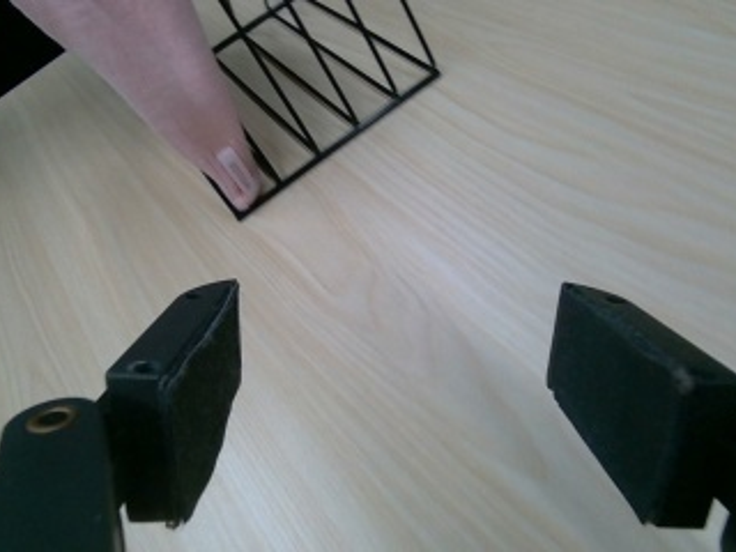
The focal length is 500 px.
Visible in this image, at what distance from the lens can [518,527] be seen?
18.5 cm

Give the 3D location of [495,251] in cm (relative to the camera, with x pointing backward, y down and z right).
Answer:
(-24.7, -1.2, 6.2)

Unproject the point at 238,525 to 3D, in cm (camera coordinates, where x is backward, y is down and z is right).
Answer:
(-21.1, 10.7, -5.6)

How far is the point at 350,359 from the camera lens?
23.7cm

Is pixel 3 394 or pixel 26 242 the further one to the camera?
pixel 26 242

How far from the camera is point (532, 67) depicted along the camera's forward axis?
30.9cm

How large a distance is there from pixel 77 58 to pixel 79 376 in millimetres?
375

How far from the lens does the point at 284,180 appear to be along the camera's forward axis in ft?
1.013

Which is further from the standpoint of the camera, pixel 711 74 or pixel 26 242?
pixel 26 242

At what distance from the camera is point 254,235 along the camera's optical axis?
0.971ft

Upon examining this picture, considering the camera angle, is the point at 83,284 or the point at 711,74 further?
the point at 83,284

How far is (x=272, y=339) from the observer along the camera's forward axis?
255 mm

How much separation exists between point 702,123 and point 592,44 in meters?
0.086

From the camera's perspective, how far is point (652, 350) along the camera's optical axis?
2.95 inches

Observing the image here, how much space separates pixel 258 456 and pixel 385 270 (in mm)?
109

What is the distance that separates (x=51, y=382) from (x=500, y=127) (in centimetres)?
29.7

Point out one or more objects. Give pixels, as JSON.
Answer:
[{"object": "rack", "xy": [320, 79]}]

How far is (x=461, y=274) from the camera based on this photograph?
24.6 centimetres
